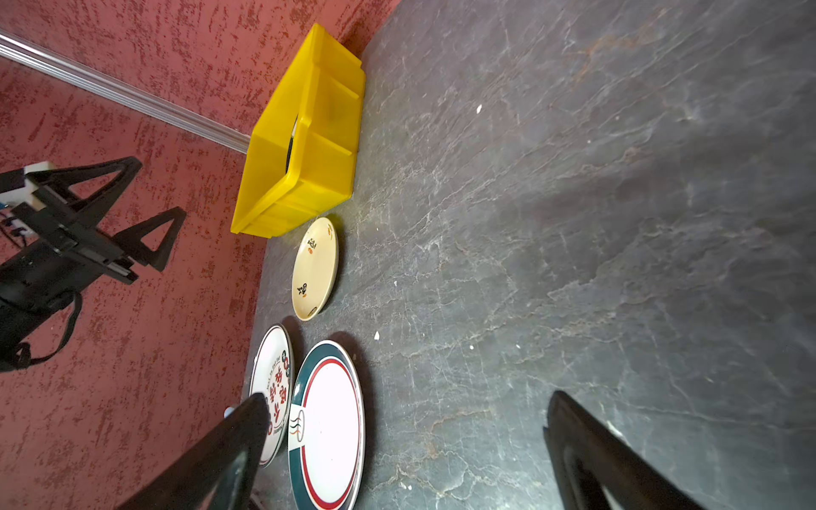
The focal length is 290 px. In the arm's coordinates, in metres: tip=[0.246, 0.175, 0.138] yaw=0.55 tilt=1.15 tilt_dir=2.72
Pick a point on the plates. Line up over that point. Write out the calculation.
Plates: pixel (329, 424)
Spot straight below the gripper: (567, 393)
Gap right in the picture ≈ -0.278 m
Gap up in the picture ≈ -0.043 m
Picture right, in the arm's axes = (cos(yaw), sin(yaw)) = (cos(0.55), sin(0.55)) = (0.853, 0.523)
Picture up, in the arm's axes = (-sin(yaw), cos(yaw)) = (-0.523, 0.853)
Move = gap right * picture right + gap up * picture up = -0.278 * (0.853, 0.523) + (-0.043) * (-0.523, 0.853) = (-0.215, -0.182) m
New position = tip + move = (0.246, 0.175) + (-0.215, -0.182) = (0.031, -0.007) m
Length of the move = sqrt((-0.215)^2 + (-0.182)^2) = 0.282 m
Lined up before the move (within 0.02 m)? 0.282 >= 0.02, so no
